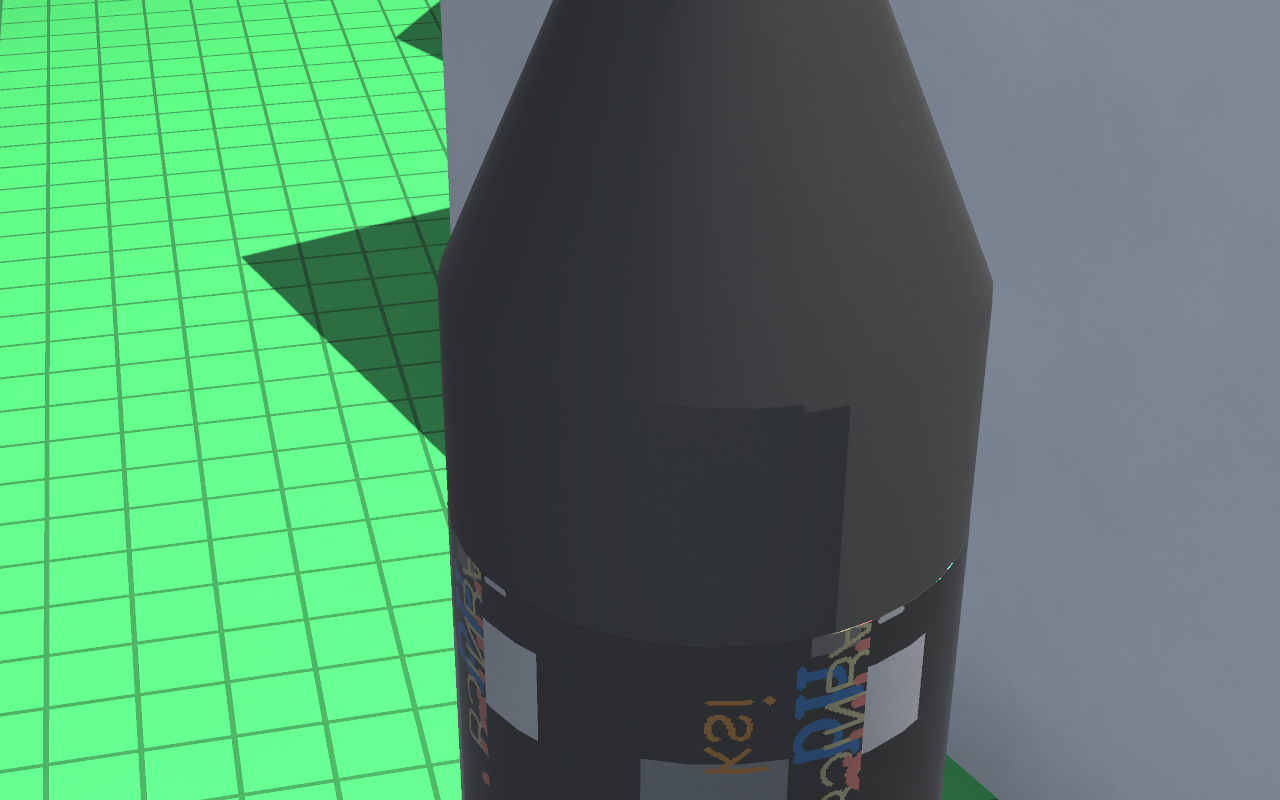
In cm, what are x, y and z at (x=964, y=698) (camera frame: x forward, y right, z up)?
(46.2, 7.5, -6.9)

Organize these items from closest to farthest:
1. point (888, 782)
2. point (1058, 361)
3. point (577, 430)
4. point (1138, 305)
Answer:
point (577, 430), point (888, 782), point (1138, 305), point (1058, 361)

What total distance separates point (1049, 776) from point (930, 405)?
0.689 ft

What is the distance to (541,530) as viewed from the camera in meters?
0.261

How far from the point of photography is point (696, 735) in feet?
0.878

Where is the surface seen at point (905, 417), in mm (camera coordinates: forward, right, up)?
(253, 33, -2)

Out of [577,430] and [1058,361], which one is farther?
[1058,361]

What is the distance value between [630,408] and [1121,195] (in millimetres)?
163

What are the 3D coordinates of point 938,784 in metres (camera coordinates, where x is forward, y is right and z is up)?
(0.303, 0.045, -0.058)

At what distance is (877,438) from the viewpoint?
0.251 m

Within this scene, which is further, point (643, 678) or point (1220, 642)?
point (1220, 642)

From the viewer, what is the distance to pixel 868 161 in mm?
245

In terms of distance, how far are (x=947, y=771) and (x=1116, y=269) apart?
0.470 ft

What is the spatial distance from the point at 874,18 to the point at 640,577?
0.250 ft

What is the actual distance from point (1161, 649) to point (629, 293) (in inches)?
7.76

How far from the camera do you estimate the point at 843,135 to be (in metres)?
0.243

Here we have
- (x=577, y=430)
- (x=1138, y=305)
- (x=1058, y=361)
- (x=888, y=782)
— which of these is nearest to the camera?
(x=577, y=430)

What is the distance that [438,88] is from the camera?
33.59 inches

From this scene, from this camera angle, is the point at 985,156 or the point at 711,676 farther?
the point at 985,156

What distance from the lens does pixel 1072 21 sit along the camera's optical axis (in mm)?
374

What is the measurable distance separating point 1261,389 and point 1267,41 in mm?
62

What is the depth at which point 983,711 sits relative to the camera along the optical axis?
1.498 ft

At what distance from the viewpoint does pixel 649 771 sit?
272 millimetres
